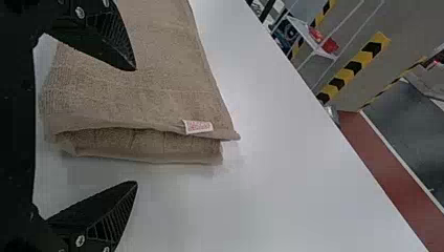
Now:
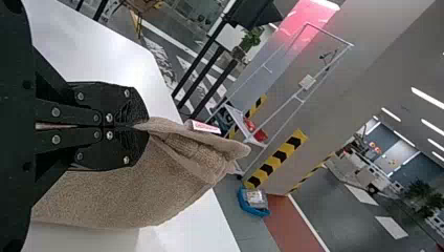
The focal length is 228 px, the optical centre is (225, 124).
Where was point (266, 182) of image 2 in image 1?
[336, 97]
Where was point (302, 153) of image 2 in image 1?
[381, 63]
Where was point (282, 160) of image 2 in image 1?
[355, 71]
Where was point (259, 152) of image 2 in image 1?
[328, 65]
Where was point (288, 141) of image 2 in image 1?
[364, 48]
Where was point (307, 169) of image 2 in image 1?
[385, 81]
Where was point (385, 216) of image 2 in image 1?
out of view
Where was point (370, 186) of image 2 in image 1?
out of view
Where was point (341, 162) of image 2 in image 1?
[429, 74]
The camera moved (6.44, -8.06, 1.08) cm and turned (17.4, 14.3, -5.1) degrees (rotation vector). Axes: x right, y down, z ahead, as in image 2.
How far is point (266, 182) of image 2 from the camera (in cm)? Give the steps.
In image 1: (336, 97)
Lens distortion: small
With the camera's turn undone = (336, 97) rotated by (-17.4, -14.3, 5.1) degrees = (272, 173)
Disparity in y = 173 - 182 = -9 px, too small to triangulate
Depth by eye ≈ 233.5 cm
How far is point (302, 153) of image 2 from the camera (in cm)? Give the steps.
In image 1: (381, 63)
Lens distortion: small
With the camera's turn undone = (381, 63) rotated by (-17.4, -14.3, 5.1) degrees = (307, 147)
Disparity in y = 147 - 153 = -6 px, too small to triangulate
Depth by eye ≈ 227.2 cm
